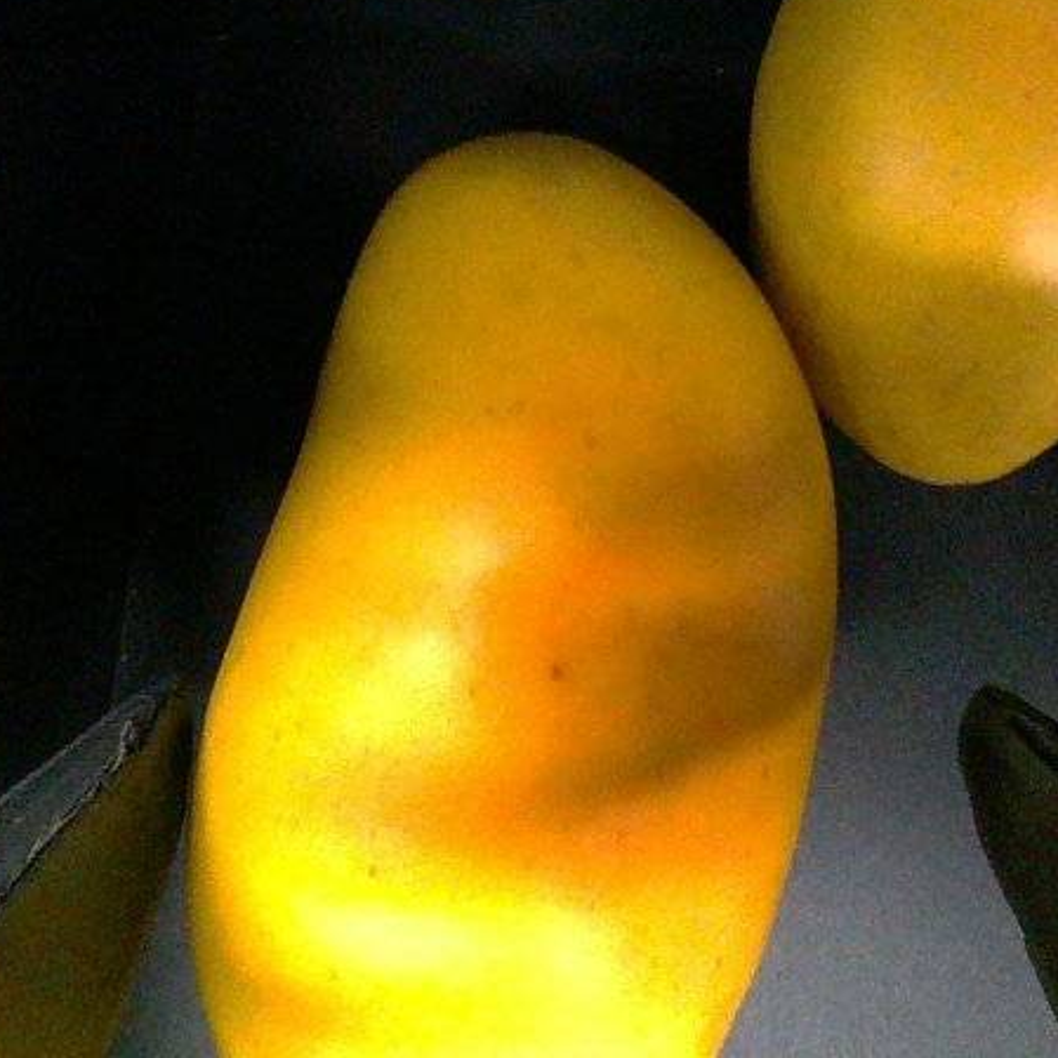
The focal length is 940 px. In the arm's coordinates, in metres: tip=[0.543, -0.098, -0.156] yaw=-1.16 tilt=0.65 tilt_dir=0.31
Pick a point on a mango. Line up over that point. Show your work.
Mango: pixel (512, 540)
Spot straight below the gripper: (570, 714)
Error right in the picture ≈ -0.009 m
Error up in the picture ≈ 0.017 m
Picture right, in the arm's axes = (cos(yaw), sin(yaw)) = (cos(-1.16), sin(-1.16)) = (0.399, -0.917)
Picture up, in the arm's axes = (-sin(yaw), cos(yaw)) = (0.917, 0.399)
Move = error right × picture right + error up × picture up = -0.009 × (0.399, -0.917) + 0.017 × (0.917, 0.399) = (0.012, 0.015) m
New position = tip + move = (0.543, -0.098) + (0.012, 0.015) = (0.555, -0.083) m
Distance to move = √(0.012² + 0.015²) = 0.019 m
Lined up to begin with (within 0.02 m)? 0.019 < 0.02, so yes
